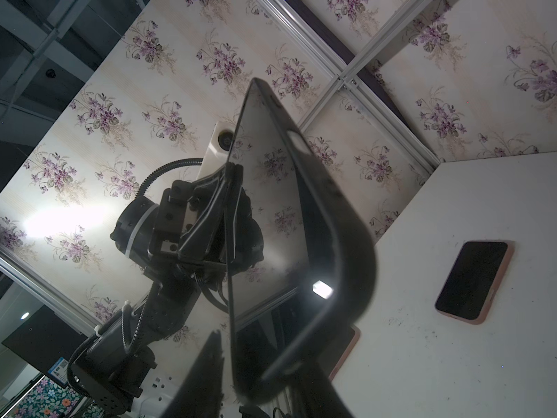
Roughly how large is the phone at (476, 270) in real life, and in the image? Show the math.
Physical span ~ 14.9 cm
Edges: (457, 318), (489, 241)
Span in pixels = sqrt((489 - 457)**2 + (318 - 241)**2) = 83 px
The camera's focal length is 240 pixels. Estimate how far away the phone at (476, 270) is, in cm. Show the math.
Depth = focal length * physical span / span in pixels = 240 * 14.9 / 83 = 43.1 cm
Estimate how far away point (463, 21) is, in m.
0.452
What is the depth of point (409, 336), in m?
0.444
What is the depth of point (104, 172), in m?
0.698
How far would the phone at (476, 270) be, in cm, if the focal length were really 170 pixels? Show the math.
Depth = focal length * physical span / span in pixels = 170 * 14.9 / 83 = 30.5 cm
